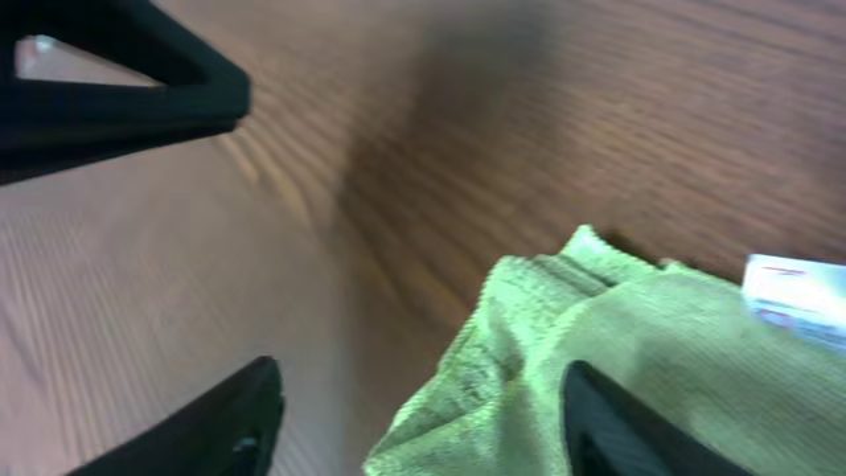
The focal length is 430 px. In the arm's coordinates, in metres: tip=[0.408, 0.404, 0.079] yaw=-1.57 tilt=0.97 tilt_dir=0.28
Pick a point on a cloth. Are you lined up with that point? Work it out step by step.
Cloth: at (742, 384)
Spot straight below the gripper: (477, 415)
Gap right in the picture ≈ 0.072 m
Gap up in the picture ≈ 0.005 m
Picture right, in the arm's axes = (cos(yaw), sin(yaw)) = (cos(-1.57), sin(-1.57)) = (0.001, -1.000)
Picture up, in the arm's axes = (-sin(yaw), cos(yaw)) = (1.000, 0.001)
Move = gap right × picture right + gap up × picture up = 0.072 × (0.001, -1.000) + 0.005 × (1.000, 0.001) = (0.005, -0.072) m
New position = tip + move = (0.408, 0.404) + (0.005, -0.072) = (0.413, 0.332) m
Length of the move = √(0.005² + (-0.072)²) = 0.072 m
Lined up (within 0.02 m)? 0.072 ≥ 0.02, so no
